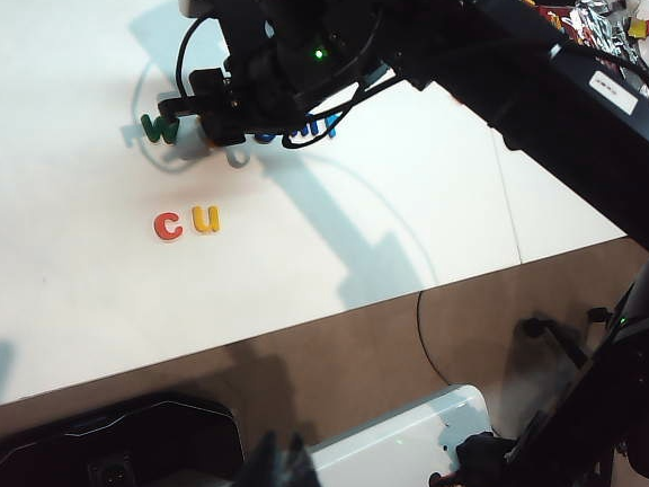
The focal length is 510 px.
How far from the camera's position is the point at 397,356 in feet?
5.060

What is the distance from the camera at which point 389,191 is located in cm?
59.2

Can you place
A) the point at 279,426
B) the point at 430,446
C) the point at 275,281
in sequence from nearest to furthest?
the point at 275,281, the point at 430,446, the point at 279,426

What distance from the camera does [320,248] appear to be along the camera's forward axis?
0.529 meters

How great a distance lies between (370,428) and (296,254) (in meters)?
0.202

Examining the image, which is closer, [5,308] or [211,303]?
[5,308]

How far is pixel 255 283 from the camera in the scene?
483 millimetres

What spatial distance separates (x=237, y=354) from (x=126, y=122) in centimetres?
91.9

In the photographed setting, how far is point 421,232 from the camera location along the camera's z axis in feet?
1.996

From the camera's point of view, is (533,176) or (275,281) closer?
(275,281)

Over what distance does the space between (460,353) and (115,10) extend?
1.491m

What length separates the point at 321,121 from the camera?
558 millimetres

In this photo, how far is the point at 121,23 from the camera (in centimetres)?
45.7

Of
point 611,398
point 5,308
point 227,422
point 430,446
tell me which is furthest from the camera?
point 227,422

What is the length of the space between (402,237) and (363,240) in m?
0.058

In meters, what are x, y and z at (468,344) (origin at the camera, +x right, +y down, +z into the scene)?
(0.482, 0.338, 1.707)

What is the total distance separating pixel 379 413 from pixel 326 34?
133.3 cm

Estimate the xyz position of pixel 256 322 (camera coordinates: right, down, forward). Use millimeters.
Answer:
(-64, 74, 477)

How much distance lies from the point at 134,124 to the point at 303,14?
0.212m

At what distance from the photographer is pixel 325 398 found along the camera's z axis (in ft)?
4.561

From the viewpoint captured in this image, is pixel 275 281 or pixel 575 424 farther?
pixel 275 281

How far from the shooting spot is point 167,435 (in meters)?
1.054

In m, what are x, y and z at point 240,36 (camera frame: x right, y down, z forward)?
(-0.062, -0.153, 0.381)
